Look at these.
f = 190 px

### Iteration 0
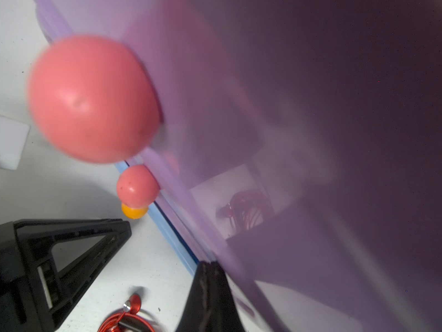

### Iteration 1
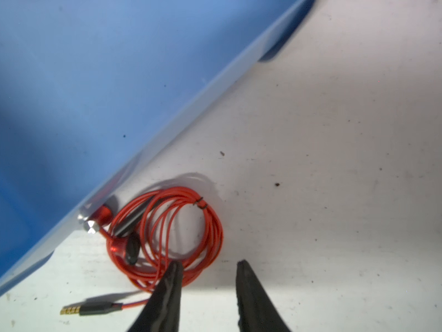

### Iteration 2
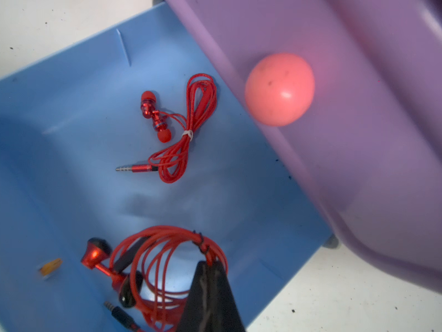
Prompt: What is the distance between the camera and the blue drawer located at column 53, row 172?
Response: 135mm.

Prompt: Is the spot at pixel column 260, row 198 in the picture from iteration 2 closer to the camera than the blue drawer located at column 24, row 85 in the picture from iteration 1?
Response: No.

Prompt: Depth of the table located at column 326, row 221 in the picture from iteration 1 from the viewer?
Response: 125mm.

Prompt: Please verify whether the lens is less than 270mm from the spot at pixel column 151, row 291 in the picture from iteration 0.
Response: Yes.

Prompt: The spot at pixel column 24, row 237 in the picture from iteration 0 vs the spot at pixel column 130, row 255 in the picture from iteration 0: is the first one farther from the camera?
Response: No.

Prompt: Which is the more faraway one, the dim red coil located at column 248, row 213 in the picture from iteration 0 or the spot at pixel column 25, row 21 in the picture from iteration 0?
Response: The spot at pixel column 25, row 21 in the picture from iteration 0.

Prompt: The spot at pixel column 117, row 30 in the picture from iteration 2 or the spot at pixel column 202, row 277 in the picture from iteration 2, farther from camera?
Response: The spot at pixel column 117, row 30 in the picture from iteration 2.

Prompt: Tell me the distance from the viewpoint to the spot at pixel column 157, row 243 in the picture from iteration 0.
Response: 200mm.

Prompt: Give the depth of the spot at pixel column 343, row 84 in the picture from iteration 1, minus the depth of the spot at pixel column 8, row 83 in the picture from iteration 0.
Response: -66mm.

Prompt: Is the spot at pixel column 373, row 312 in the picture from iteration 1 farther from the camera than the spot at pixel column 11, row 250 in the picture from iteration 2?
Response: Yes.

